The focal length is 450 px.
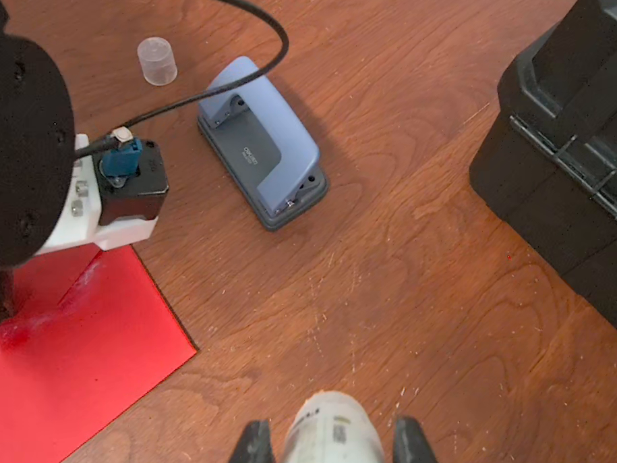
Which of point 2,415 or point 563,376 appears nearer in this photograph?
point 2,415

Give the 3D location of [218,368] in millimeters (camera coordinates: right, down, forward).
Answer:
(-53, 75, 283)

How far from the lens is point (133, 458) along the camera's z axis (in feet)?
0.862

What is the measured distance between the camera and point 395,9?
0.422 meters

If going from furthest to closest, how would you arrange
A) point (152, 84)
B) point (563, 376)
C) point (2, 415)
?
1. point (152, 84)
2. point (563, 376)
3. point (2, 415)

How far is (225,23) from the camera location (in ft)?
1.306

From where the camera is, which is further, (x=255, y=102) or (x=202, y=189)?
(x=202, y=189)

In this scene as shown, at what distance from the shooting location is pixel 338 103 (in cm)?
37.0

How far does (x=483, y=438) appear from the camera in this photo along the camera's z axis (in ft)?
0.916

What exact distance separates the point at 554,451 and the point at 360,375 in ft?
0.410

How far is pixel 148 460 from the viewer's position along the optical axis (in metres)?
0.263

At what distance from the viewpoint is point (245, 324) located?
295 millimetres

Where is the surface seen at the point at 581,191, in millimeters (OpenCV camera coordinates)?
(158, -22, 250)

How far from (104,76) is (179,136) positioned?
8.2cm

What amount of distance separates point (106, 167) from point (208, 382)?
13.1 centimetres

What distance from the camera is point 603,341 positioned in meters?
0.306

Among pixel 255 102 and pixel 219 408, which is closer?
pixel 219 408

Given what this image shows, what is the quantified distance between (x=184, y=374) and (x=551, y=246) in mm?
252

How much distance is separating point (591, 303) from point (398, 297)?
13.8cm

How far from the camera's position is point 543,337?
30.5 cm

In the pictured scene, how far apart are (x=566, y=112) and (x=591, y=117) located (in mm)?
13

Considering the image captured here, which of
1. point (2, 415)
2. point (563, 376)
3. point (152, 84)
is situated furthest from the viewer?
point (152, 84)

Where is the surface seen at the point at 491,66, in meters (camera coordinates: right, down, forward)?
(0.171, -0.144, 0.400)
